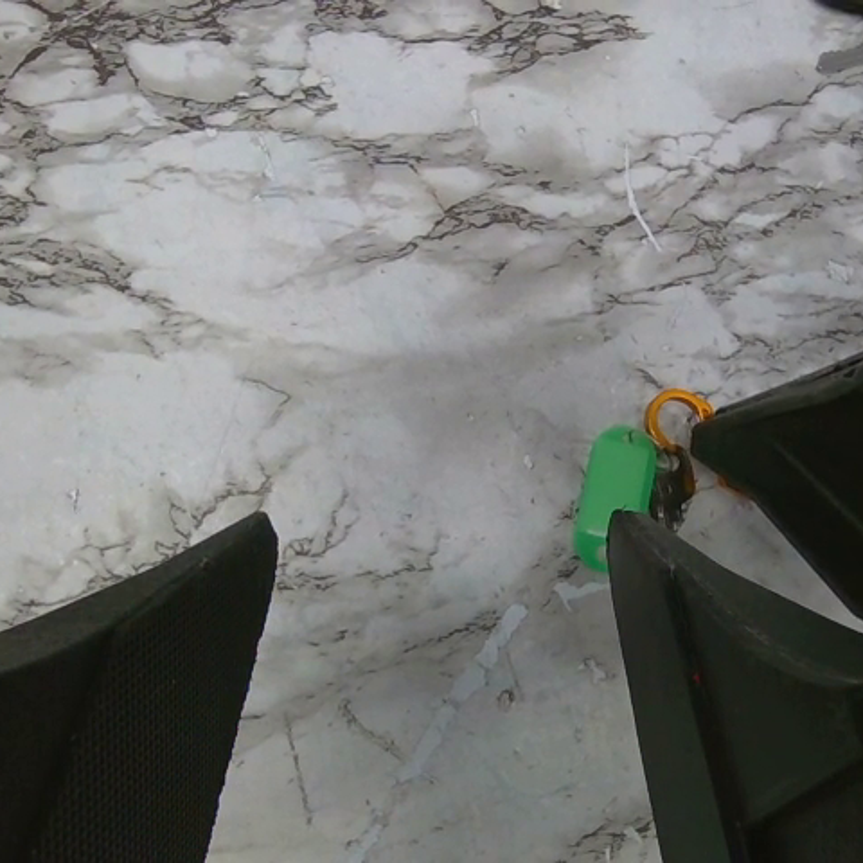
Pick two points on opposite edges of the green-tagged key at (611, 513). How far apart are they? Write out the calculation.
Actual span ≈ 4.8 cm
Opposite edges: (598, 571), (631, 429)
Apparent span = √((631 - 598)² + (571 - 429)²) = 146 px
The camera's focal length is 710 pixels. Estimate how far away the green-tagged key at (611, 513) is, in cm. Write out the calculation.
Depth = focal length · actual span / apparent span = 710 · 4.8 / 146 = 23.3 cm
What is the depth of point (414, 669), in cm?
21.5
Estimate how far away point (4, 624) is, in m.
0.198
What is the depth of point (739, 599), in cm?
9.4
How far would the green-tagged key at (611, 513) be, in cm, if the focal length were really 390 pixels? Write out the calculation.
Depth = focal length · actual span / apparent span = 390 · 4.8 / 146 = 12.8 cm
